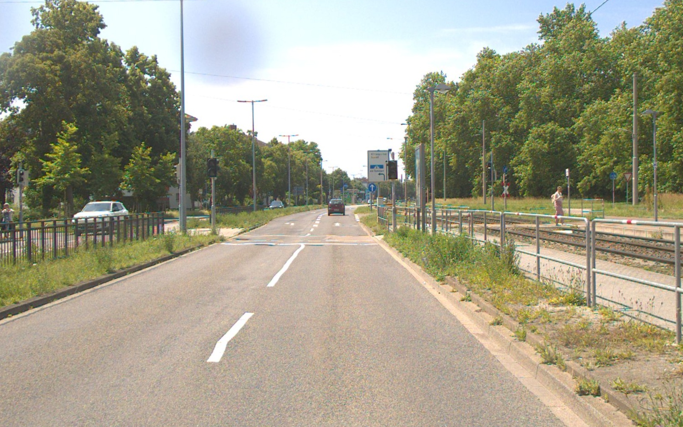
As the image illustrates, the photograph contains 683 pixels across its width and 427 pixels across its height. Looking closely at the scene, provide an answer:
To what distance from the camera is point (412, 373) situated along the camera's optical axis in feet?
21.4

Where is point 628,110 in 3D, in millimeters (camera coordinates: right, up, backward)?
(27898, 9496, -71077)

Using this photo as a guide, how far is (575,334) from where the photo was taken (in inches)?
264

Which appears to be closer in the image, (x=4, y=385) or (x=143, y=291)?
(x=4, y=385)

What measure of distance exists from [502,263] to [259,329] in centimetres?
439

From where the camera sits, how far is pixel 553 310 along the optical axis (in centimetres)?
806

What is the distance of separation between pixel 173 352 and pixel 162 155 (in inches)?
2623

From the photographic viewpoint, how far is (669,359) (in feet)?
18.9

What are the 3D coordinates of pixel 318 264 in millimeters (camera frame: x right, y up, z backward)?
(-516, -1122, -17023)

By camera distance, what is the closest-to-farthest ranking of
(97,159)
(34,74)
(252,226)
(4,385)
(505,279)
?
(4,385), (505,279), (252,226), (34,74), (97,159)

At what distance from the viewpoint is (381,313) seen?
32.5ft

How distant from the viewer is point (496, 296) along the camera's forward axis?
31.0ft

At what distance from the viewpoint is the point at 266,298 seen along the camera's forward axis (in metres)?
11.3

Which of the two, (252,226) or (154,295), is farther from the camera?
(252,226)

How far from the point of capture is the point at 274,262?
17.9 metres

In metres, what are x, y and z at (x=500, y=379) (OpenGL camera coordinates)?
(1.36, -1.35, -6.30)

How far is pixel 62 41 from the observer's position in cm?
5819

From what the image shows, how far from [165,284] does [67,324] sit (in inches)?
162

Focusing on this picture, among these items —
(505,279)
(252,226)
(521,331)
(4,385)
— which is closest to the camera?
(4,385)

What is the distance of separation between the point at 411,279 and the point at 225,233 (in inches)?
750

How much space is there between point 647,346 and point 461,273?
19.4 feet

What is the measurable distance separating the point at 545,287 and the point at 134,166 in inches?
2243

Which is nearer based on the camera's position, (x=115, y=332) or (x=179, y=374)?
(x=179, y=374)
